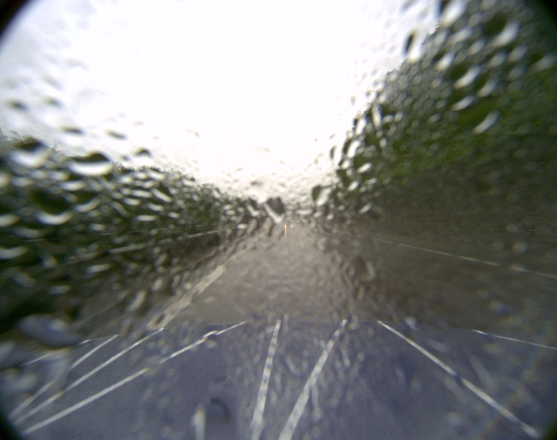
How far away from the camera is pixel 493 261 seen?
242 inches

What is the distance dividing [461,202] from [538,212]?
281cm

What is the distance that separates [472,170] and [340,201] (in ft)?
66.7

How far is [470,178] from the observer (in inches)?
339

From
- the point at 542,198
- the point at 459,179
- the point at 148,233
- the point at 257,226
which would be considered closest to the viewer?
the point at 542,198

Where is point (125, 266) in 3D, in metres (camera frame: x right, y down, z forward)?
(-3.46, 1.01, 4.40)

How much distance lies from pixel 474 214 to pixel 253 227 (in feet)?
61.1

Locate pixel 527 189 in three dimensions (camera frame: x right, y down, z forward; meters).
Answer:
(8.04, -1.06, 6.34)

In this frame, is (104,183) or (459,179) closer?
(459,179)

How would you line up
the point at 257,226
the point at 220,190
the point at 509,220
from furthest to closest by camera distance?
the point at 220,190 > the point at 257,226 > the point at 509,220

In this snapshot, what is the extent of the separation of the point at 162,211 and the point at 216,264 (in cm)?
1982

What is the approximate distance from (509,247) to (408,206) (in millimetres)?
6143

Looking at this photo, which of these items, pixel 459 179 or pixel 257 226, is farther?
pixel 257 226

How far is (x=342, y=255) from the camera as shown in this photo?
26.4ft

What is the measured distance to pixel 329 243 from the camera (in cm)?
1182

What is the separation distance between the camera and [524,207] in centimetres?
634

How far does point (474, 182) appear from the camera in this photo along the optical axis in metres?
8.26

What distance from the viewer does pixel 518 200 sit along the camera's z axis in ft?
21.3

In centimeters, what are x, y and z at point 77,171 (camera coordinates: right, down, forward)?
(-1369, -342, 1325)

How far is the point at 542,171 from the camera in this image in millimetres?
6083

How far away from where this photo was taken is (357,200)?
22.0 m

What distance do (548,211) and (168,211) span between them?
1132 inches

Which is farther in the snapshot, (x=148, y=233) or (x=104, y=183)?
(x=148, y=233)
